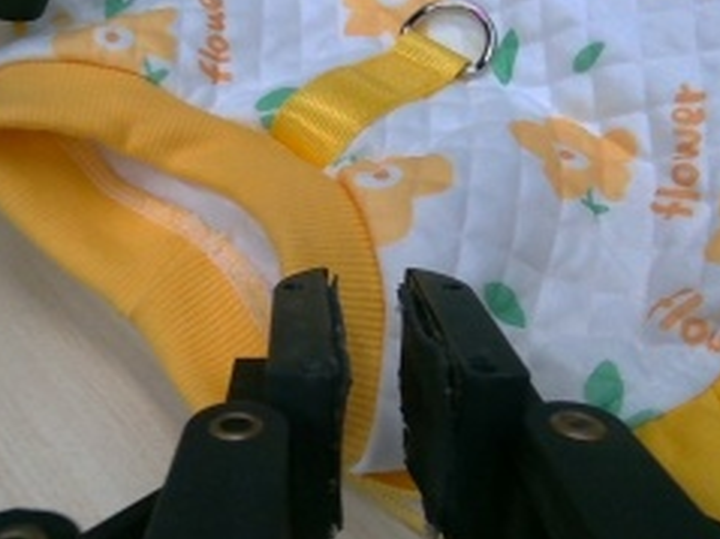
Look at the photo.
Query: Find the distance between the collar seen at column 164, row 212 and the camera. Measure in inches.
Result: Looks like 5.5 inches.
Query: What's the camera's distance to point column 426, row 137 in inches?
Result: 5.8 inches.
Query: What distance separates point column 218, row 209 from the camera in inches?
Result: It's about 5.2 inches away.
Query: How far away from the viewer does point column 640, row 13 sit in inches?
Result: 6.1 inches.
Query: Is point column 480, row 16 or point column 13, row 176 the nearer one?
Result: Point column 13, row 176 is nearer the lens.
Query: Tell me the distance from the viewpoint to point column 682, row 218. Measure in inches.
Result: About 5.4 inches from the camera.
